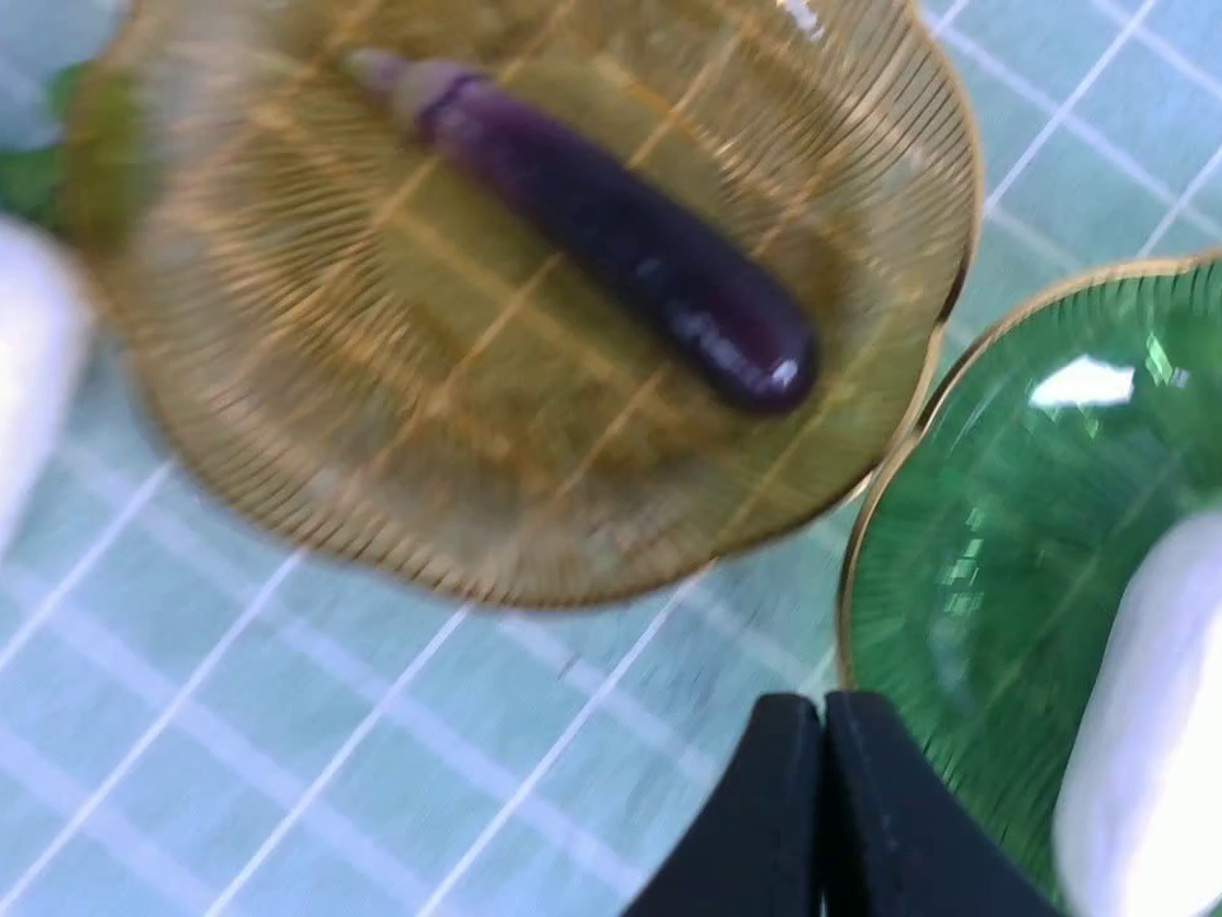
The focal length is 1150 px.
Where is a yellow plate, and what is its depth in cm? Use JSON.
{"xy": [418, 399], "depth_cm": 36.1}
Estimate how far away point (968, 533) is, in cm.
34.8
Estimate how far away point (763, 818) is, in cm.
8.9
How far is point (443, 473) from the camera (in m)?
0.357
